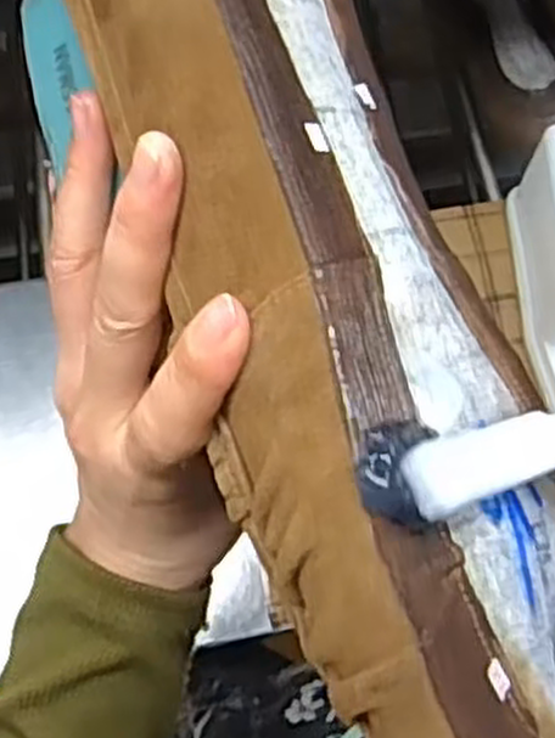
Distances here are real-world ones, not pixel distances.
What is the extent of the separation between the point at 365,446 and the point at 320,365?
0.062ft

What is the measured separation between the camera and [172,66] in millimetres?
217

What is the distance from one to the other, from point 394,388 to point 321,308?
0.91 inches

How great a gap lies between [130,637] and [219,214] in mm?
153

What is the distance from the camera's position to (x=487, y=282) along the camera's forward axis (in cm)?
60.0

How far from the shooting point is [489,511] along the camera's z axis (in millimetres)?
219

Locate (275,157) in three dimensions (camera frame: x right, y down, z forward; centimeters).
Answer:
(0.0, -4.7, 20.7)

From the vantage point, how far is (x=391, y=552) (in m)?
0.190

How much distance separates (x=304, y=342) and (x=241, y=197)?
0.121 feet

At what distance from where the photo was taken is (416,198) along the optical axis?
0.800 ft

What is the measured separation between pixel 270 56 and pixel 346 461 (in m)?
0.096

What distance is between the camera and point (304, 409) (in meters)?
0.196

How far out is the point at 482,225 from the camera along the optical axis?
0.611 meters

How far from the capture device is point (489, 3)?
642 millimetres

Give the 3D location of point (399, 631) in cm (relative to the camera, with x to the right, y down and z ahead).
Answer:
(2.5, 5.1, 19.1)

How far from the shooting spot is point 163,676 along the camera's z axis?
1.031 feet

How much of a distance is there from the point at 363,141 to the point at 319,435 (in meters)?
0.082

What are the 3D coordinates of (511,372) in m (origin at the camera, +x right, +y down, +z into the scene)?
(0.062, 0.001, 0.246)
